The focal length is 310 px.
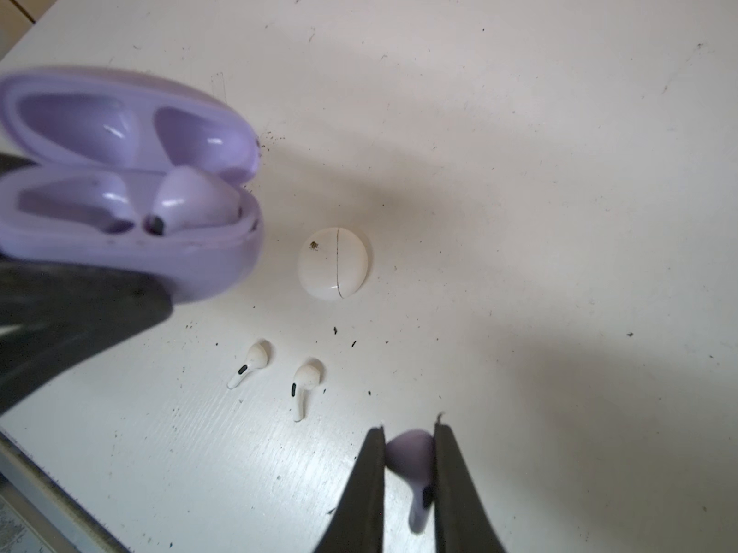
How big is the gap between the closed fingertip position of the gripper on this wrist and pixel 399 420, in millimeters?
108

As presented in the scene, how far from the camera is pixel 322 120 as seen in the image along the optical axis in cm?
27.8

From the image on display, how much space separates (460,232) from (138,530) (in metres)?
0.28

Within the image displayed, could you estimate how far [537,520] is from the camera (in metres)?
0.16

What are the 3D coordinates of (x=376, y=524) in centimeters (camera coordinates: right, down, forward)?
(0.2, 5.0, 6.8)

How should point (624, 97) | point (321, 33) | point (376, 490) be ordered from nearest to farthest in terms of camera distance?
point (376, 490), point (624, 97), point (321, 33)

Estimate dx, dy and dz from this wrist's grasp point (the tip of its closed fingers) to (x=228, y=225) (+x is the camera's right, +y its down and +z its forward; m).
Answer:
(-0.044, -0.059, -0.017)

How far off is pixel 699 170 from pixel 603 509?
0.716ft

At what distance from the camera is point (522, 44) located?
0.822 feet

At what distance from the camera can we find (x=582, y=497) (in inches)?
6.32

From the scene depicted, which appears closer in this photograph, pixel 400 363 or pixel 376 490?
pixel 376 490

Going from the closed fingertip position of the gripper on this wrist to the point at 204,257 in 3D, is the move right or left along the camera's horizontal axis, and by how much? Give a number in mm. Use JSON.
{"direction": "left", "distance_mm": 49}

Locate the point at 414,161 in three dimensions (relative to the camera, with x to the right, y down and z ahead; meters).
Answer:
(0.038, -0.087, 0.244)

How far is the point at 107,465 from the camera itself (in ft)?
0.78

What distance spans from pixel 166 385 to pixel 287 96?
244mm

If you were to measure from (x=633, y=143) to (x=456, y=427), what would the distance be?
0.23 m

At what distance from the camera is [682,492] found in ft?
0.49

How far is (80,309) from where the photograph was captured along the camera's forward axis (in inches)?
2.95

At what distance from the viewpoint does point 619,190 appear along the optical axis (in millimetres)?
198

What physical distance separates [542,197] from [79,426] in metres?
0.36

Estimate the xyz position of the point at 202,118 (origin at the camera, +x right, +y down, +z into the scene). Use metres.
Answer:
(-0.038, -0.034, 0.076)

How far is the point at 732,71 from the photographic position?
0.653 ft

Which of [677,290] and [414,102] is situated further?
[414,102]

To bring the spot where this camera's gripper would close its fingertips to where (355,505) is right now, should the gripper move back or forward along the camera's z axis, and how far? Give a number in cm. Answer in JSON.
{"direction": "back", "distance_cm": 2.9}

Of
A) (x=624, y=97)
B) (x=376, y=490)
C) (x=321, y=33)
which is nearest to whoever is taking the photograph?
(x=376, y=490)

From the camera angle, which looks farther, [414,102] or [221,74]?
[221,74]
